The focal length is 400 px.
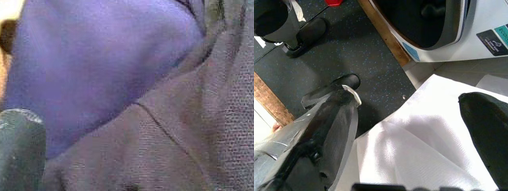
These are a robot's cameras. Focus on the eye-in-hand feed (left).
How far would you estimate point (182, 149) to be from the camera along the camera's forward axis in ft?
0.454

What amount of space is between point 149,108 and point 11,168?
3.63 inches

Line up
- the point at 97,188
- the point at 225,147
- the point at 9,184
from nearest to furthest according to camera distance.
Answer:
the point at 9,184, the point at 225,147, the point at 97,188

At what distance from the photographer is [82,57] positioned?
0.599 ft

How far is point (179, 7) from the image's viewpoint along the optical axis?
0.601 ft

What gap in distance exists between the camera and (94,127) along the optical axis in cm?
18.4

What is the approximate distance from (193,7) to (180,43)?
19mm

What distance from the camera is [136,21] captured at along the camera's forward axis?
0.591 ft

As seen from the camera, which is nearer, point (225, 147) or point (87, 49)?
point (225, 147)

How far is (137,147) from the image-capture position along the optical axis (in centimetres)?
15.1

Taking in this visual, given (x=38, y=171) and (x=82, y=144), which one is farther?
(x=82, y=144)

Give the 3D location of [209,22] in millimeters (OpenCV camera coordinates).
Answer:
(38, -33, 182)

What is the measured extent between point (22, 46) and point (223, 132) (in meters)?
0.112

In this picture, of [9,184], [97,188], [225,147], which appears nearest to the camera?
[9,184]

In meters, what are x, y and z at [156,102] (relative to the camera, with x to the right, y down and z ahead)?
(0.012, 0.003, 0.159)

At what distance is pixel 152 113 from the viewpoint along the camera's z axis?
0.156 metres

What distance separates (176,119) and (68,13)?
0.250 ft

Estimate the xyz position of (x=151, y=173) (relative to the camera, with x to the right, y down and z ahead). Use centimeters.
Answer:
(0.9, 2.8, 14.5)

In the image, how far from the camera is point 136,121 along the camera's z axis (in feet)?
0.521

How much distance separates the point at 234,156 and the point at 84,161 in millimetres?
73

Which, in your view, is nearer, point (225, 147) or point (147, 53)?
point (225, 147)

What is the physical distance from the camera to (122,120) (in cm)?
16.5
